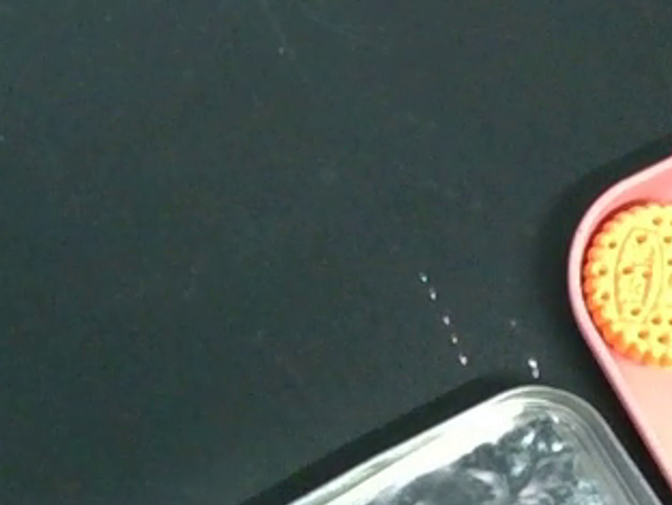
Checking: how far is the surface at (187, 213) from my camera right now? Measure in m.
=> About 0.283 meters.
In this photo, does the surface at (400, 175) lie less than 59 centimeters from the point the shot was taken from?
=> Yep.
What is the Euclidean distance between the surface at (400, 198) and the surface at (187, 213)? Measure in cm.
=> About 6.2 centimeters.
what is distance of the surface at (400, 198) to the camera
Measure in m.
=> About 0.282 meters.
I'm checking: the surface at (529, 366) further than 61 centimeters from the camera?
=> Nope.
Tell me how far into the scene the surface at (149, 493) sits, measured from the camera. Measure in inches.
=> About 10.2 inches.
